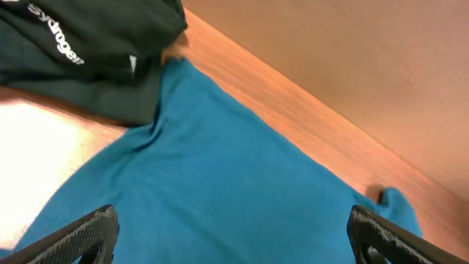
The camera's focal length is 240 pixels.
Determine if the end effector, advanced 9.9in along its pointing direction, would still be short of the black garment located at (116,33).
nope

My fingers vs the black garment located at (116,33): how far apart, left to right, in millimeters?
left 119mm

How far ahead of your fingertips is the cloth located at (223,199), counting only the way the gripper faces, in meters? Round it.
0.18m

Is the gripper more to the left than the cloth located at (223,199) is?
nope

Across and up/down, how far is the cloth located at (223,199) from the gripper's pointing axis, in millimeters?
left 14mm and down 148mm

